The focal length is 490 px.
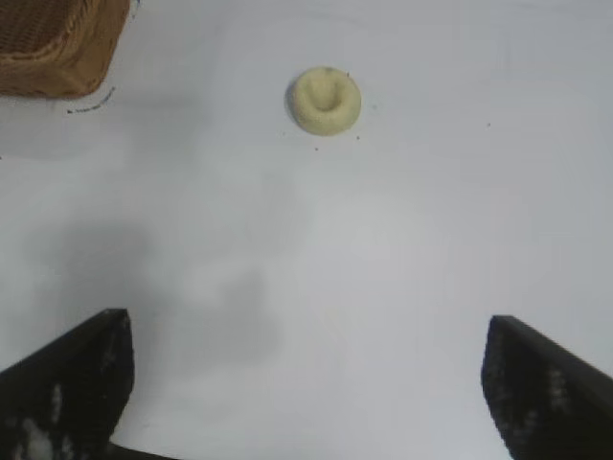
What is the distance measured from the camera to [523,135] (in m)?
0.424

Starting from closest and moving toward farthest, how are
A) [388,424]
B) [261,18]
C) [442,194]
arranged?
[388,424], [442,194], [261,18]

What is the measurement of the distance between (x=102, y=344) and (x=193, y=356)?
0.895 feet

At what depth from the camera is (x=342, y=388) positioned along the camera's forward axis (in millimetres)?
351

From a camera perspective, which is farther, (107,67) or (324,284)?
(107,67)

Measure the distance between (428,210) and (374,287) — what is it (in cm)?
7.9

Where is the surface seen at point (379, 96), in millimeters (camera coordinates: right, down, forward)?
(63, -111, 444)

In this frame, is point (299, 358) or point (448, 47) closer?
point (299, 358)

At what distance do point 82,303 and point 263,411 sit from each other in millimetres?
162

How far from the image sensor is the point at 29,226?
0.405 meters

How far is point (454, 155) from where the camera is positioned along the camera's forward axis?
0.418 metres

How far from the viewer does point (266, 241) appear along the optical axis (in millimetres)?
393

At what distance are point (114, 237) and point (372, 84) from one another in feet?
0.851

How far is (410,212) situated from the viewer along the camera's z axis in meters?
0.399

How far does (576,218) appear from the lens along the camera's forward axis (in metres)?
0.393

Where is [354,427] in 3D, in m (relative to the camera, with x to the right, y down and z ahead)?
(0.031, 0.144, 0.342)

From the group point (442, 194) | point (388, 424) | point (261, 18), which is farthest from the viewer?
point (261, 18)

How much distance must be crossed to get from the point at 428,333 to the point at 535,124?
8.22 inches

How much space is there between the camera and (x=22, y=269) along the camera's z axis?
392mm

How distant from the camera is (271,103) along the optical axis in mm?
444

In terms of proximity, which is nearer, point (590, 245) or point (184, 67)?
point (590, 245)

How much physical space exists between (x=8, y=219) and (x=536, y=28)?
502 millimetres

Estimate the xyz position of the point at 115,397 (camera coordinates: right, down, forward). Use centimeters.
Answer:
(-4.3, 4.0, 11.1)
